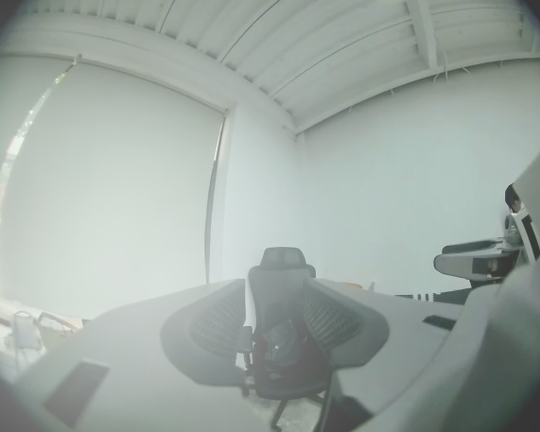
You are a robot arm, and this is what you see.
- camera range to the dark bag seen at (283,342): 0.75 m
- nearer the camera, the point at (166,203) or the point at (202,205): The point at (166,203)
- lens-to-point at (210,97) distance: 1.26 m
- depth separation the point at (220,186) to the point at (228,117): 0.19 m
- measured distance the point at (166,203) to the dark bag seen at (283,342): 1.34 m
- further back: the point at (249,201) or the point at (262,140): The point at (262,140)
